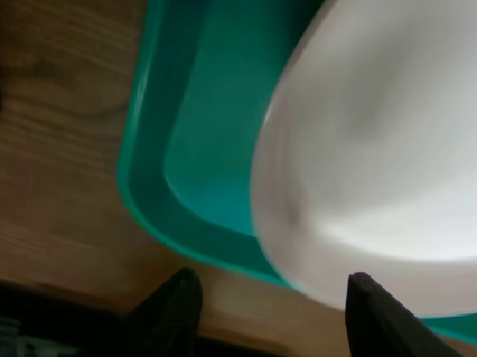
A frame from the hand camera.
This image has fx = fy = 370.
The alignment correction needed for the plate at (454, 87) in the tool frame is 6 cm to the right and 4 cm up.
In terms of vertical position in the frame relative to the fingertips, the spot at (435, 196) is further up.
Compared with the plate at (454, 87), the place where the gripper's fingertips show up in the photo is lower.
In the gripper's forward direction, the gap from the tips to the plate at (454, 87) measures 5 cm.
